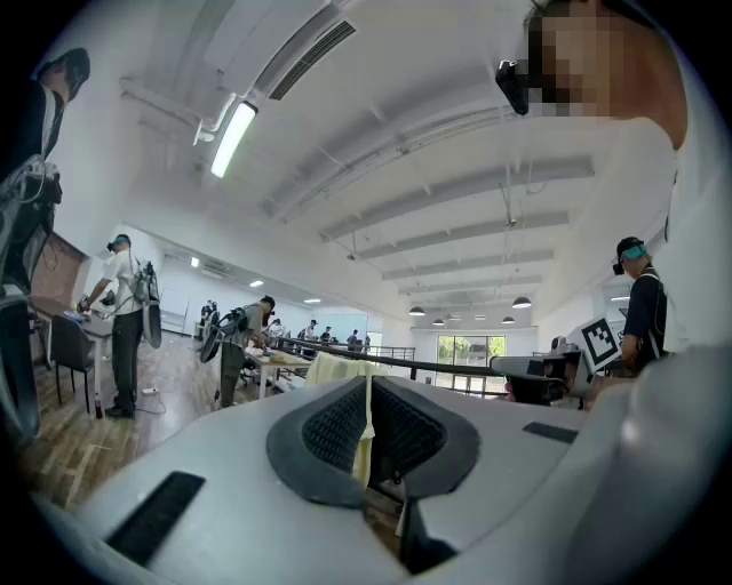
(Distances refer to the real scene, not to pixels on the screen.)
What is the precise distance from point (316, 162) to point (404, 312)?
20.321ft

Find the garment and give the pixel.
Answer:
(333, 369)

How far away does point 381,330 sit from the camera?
6158 millimetres

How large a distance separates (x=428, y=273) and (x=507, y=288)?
3204mm

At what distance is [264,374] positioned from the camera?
1833 mm

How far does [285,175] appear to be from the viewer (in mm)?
2429

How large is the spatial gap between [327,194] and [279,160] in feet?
3.132

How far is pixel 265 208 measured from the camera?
126.49 inches

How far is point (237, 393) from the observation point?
215.9 cm

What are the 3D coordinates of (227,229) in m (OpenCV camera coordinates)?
(-2.712, -1.197, 2.670)

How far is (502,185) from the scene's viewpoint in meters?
2.096

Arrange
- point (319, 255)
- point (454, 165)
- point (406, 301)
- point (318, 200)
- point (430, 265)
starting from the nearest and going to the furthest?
point (454, 165) → point (318, 200) → point (319, 255) → point (430, 265) → point (406, 301)

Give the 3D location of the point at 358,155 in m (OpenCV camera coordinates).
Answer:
(-0.132, -1.787, 1.935)

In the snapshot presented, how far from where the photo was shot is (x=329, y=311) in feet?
20.925

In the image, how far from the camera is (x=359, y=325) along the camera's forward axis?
611.2 cm

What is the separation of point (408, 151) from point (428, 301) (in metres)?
5.915

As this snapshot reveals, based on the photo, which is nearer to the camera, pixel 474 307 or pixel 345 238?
pixel 345 238

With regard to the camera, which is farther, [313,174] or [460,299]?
[460,299]
